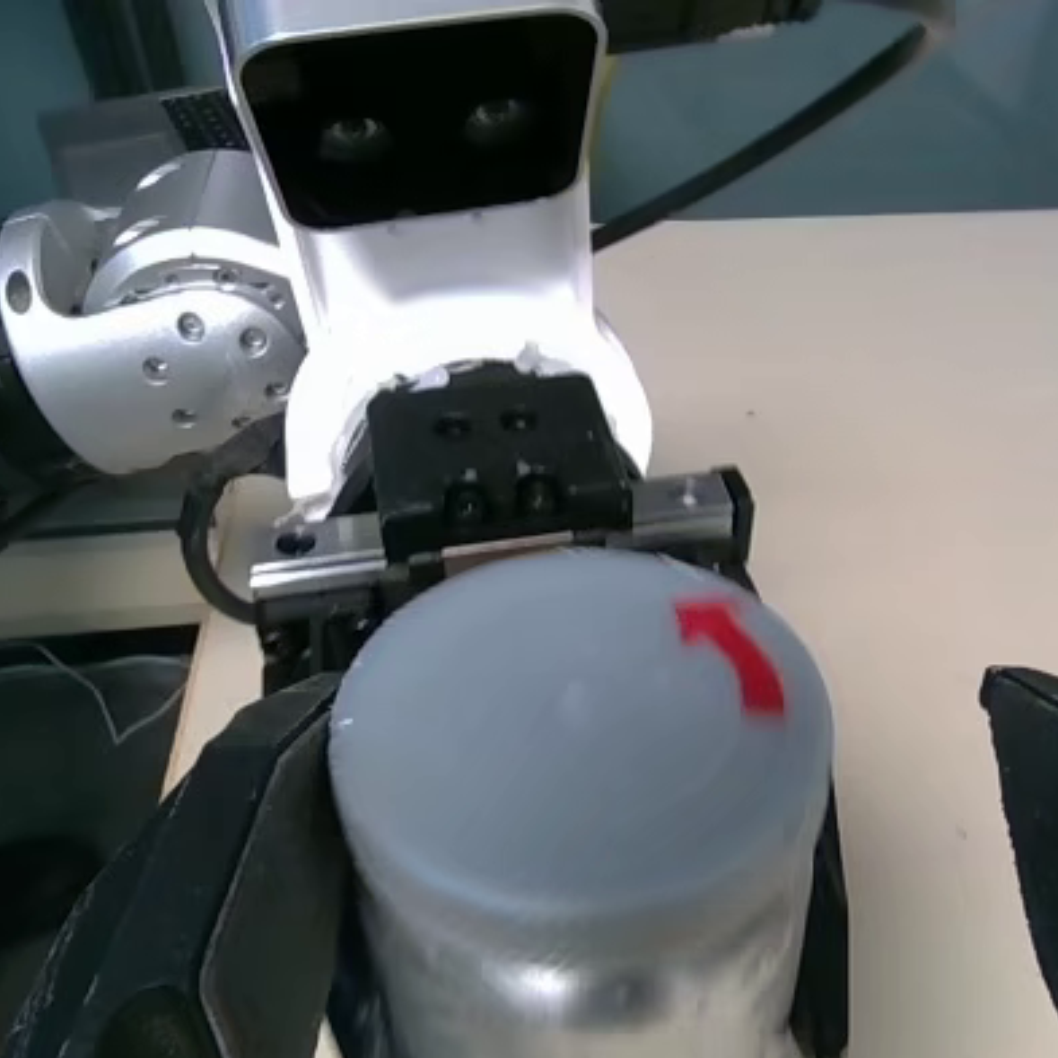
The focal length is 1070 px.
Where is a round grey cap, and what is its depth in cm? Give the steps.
Position in the image: (585, 738)
Opposite edges: (329, 752), (830, 752)
Size in the image = 830 - 329 = 501 px
Actual size ≈ 5.3 cm
Depth = focal length * actual size / size in the image = 1070 * 5.3 / 501 = 11.3 cm
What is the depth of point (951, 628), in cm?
39.0
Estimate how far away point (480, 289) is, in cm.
18.8
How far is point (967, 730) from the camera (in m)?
0.353
